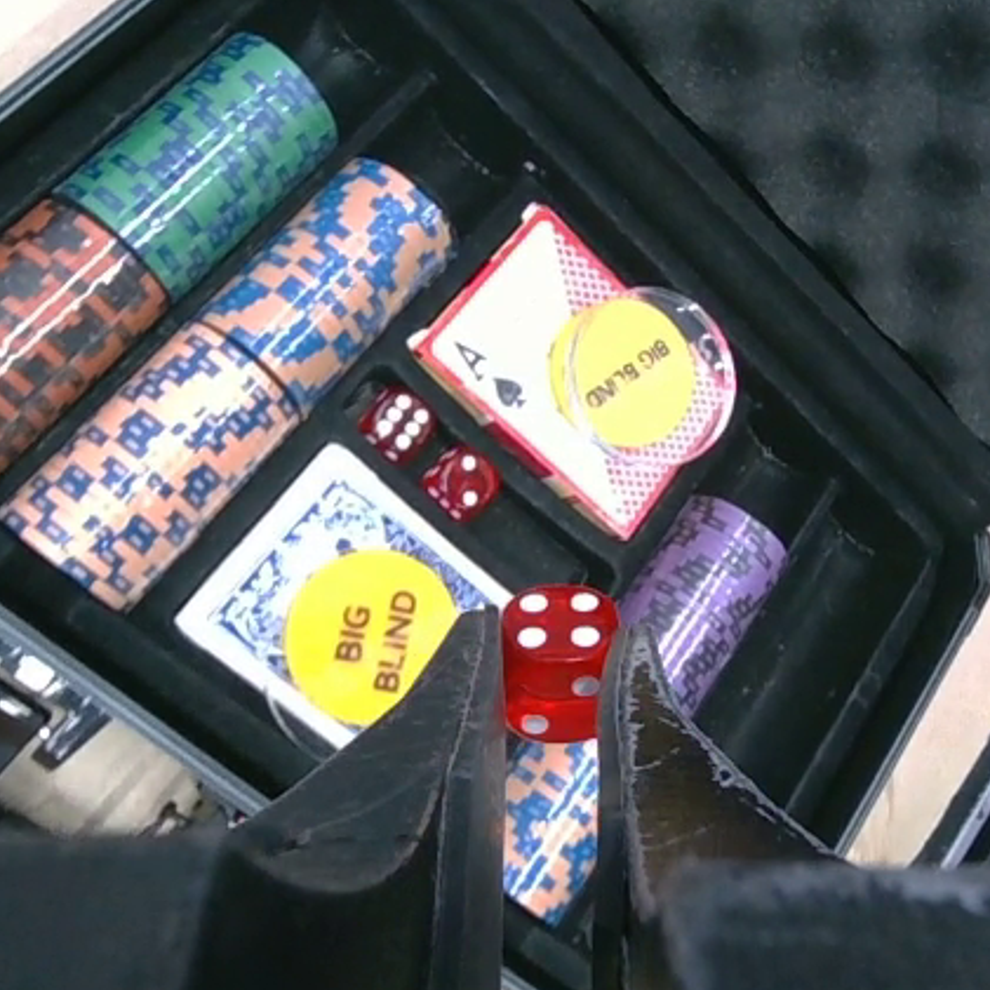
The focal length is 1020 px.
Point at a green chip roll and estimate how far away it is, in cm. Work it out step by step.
Location: (231, 137)
Edge pixels: (122, 240), (300, 69)
Apparent size = sqrt((300 - 122)^2 + (240 - 69)^2) = 247 px
Physical size ≈ 6.7 cm
Distance = focal length * physical size / apparent size = 1020 * 6.7 / 247 = 27.7 cm
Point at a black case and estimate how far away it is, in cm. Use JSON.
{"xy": [495, 95], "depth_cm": 30.7}
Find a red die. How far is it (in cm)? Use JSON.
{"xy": [556, 624], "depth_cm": 13.4}
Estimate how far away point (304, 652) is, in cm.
27.3
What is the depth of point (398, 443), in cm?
29.8
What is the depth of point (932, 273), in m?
0.34
